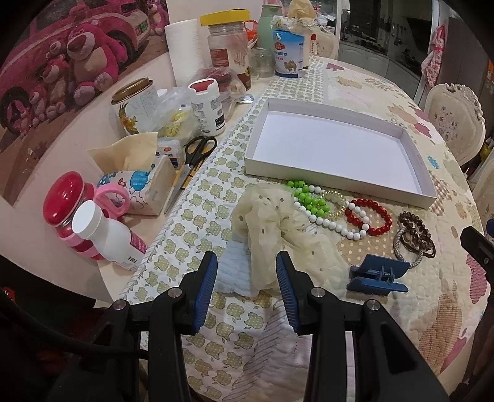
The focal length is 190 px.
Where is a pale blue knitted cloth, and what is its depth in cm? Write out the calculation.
Location: (233, 272)
Edge pixels: (236, 295), (243, 241)
Apparent size = √((243 − 236)² + (295 − 241)²) = 54 px
True size ≈ 5.5 cm
Depth = focal length × true size / apparent size = 190 × 5.5 / 54 = 19.4 cm
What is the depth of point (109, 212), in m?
0.21
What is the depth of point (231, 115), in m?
0.39
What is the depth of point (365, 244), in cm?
21.1
